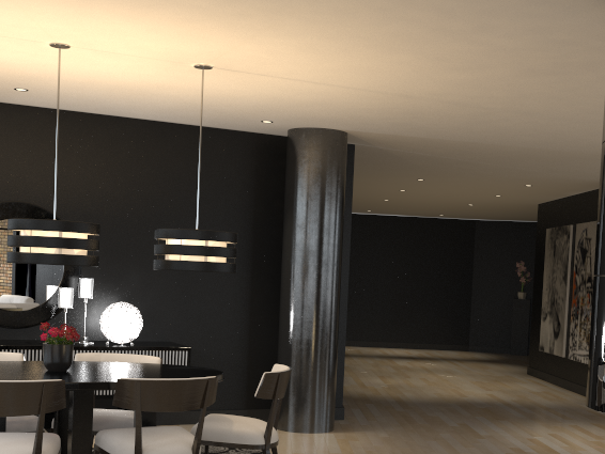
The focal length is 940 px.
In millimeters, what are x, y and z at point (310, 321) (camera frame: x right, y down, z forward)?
(72, 845, 8426)

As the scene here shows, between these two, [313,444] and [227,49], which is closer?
[227,49]

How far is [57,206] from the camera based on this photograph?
8205 mm

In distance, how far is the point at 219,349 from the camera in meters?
8.77

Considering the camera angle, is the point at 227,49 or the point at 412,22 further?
the point at 227,49

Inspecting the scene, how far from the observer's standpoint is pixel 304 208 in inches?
334

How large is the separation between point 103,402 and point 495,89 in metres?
4.36

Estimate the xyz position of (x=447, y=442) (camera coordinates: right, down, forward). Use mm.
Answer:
(1284, 1910, 8182)

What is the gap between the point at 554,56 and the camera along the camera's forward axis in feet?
17.9

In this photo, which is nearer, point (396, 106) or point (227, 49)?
point (227, 49)

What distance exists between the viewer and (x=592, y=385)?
408cm

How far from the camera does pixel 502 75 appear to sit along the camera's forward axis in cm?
602

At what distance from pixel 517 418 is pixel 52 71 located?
601cm

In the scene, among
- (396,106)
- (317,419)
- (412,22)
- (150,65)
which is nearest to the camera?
(412,22)

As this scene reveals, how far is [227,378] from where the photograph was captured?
28.8 feet

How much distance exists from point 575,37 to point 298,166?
383 centimetres

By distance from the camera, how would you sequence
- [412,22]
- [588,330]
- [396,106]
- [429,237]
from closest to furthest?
[412,22]
[396,106]
[588,330]
[429,237]

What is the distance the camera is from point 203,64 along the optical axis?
244 inches

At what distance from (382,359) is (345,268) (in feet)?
24.6

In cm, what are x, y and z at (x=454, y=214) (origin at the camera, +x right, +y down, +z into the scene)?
(294, -24, 1823)

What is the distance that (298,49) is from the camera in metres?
5.65

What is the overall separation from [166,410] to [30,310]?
3.15 metres

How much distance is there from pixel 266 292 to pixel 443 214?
9937 mm
